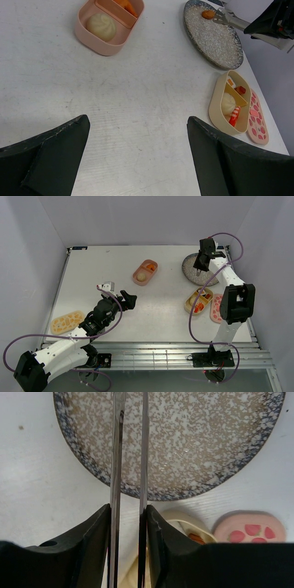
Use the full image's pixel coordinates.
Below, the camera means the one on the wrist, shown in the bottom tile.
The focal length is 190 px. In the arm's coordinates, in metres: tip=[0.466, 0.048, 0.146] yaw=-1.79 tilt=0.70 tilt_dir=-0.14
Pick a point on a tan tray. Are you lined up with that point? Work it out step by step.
Tan tray: pixel (180, 517)
Going straight down, the gripper lands at: (138, 485)
Error right in the picture: about 0.057 m
Error up in the picture: about -0.040 m
Picture right, in the arm's axes = (cos(yaw), sin(yaw)) = (cos(-1.79), sin(-1.79)) = (-0.217, -0.976)
Picture up, in the arm's axes = (-sin(yaw), cos(yaw)) = (0.976, -0.217)
Move = error right * picture right + error up * picture up = 0.057 * (-0.217, -0.976) + (-0.040) * (0.976, -0.217) = (-0.051, -0.047) m
Target = tip + move = (0.466, 0.048) + (-0.051, -0.047) = (0.415, 0.001) m
Distance to move = sqrt((-0.051)^2 + (-0.047)^2) = 0.069 m
Lined up (within 0.02 m)? 0.069 >= 0.02, so no
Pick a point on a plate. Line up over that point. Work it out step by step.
Plate: pixel (200, 426)
Going straight down, the gripper lands at: (138, 485)
Error right in the picture: about 0.078 m
Error up in the picture: about 0.076 m
Picture right, in the arm's axes = (cos(yaw), sin(yaw)) = (cos(-1.79), sin(-1.79)) = (-0.217, -0.976)
Picture up, in the arm's axes = (-sin(yaw), cos(yaw)) = (0.976, -0.217)
Move = error right * picture right + error up * picture up = 0.078 * (-0.217, -0.976) + 0.076 * (0.976, -0.217) = (0.057, -0.093) m
Target = tip + move = (0.466, 0.048) + (0.057, -0.093) = (0.523, -0.045) m
Distance to move = sqrt(0.057^2 + (-0.093)^2) = 0.109 m
Lined up to begin with (within 0.02 m)? 0.109 >= 0.02, so no
